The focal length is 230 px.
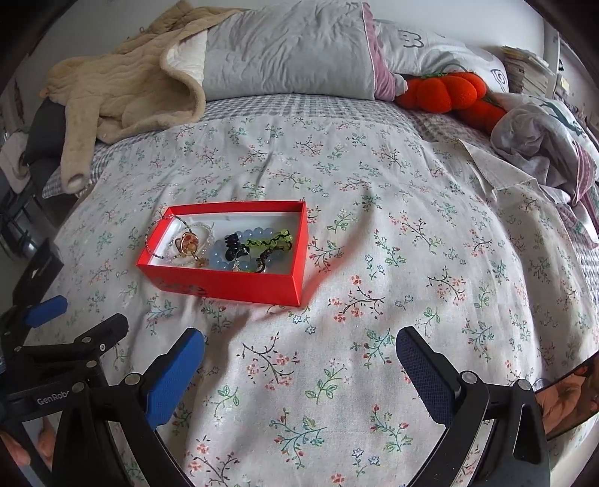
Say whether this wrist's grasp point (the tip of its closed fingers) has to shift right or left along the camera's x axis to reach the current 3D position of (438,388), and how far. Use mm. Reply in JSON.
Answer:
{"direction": "right", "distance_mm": 49}

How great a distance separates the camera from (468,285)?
228 mm

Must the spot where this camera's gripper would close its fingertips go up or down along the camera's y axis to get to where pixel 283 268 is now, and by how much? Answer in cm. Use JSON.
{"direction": "up", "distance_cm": 3.2}

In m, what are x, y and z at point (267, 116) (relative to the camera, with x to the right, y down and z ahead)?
(-0.074, -0.329, 0.435)

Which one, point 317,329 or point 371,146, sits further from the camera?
point 371,146

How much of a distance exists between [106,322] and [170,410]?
9.6 cm

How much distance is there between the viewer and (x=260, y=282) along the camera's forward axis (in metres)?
0.193

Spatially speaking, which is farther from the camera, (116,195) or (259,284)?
(116,195)

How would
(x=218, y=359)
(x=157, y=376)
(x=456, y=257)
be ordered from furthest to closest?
(x=456, y=257) > (x=218, y=359) > (x=157, y=376)

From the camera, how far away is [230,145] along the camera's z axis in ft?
1.395

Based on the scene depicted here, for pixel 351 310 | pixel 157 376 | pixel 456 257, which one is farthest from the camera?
pixel 456 257

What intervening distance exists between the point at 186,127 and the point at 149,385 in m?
0.567

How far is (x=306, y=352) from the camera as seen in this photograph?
0.662 ft

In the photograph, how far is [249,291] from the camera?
210mm

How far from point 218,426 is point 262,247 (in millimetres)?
171

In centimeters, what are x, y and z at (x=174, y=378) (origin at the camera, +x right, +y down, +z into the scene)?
(-5.1, 4.6, 7.5)

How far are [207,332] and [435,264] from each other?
0.903 ft

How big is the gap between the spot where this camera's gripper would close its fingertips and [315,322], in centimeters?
9.5

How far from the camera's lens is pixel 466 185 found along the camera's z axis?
35.7 cm

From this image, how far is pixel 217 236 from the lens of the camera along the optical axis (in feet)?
0.806

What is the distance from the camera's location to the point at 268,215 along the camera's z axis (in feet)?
0.796

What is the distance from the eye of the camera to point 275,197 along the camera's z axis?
31.9 centimetres

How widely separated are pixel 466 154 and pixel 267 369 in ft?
1.800

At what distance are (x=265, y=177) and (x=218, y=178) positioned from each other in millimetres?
103

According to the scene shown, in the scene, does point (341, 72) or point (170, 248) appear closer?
point (170, 248)

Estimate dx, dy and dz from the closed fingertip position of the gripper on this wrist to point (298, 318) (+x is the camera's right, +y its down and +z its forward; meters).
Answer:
(-0.003, 0.015, 0.087)

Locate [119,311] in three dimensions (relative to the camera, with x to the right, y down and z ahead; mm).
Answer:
(-238, 62, 230)
